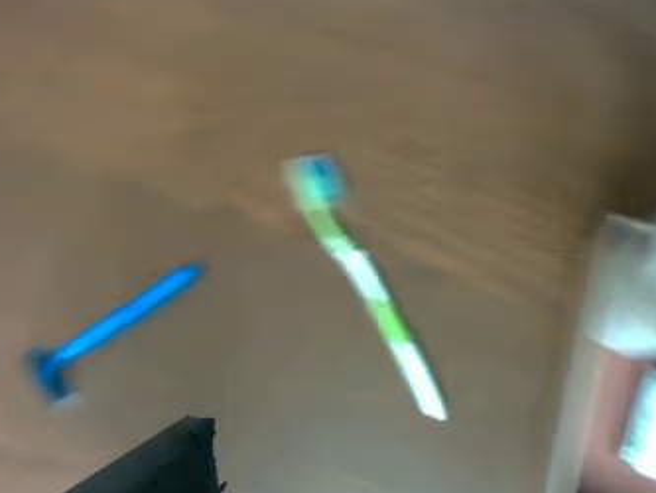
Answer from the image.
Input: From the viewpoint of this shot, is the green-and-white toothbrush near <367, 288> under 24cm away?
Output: No
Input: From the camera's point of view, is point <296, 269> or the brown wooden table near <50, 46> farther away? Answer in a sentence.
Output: In terms of distance to the camera, between the brown wooden table near <50, 46> and point <296, 269> the larger belongs to the brown wooden table near <50, 46>.
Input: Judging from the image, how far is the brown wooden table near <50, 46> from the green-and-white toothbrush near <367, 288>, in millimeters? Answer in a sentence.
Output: The distance from the brown wooden table near <50, 46> to the green-and-white toothbrush near <367, 288> is 300mm.
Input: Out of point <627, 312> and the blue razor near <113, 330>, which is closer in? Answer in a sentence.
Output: Of point <627, 312> and the blue razor near <113, 330>, nearest the camera position is point <627, 312>.
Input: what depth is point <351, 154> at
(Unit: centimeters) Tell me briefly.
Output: The distance from the camera to point <351, 154> is 44.3cm.
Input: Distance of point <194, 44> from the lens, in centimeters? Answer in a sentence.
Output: From where the picture was taken, point <194, 44> is about 48.5cm away.
